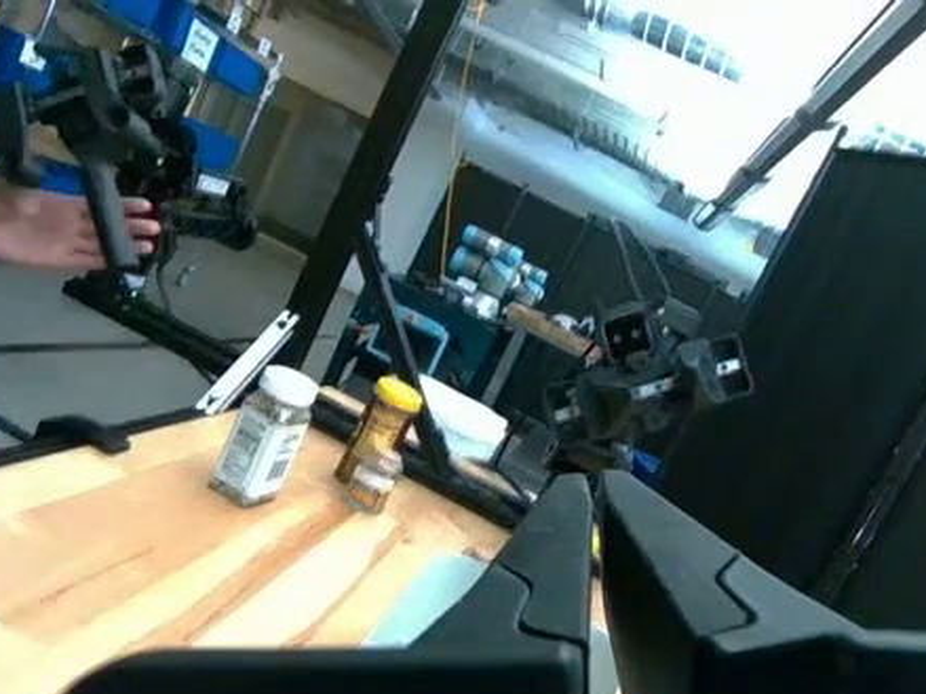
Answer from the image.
**how long is the white-lidded jar
No need to be exact. Answer in a sentence.**
Along its longest axis, the white-lidded jar measures 111 millimeters.

**I need the width of the white-lidded jar. No need to be exact. Answer in a sentence.**
The true width of the white-lidded jar is 52 millimeters.

**Depth to the white-lidded jar, please. No need to be exact. Answer in a sentence.**
The range from the camera to the white-lidded jar is 528 millimeters.

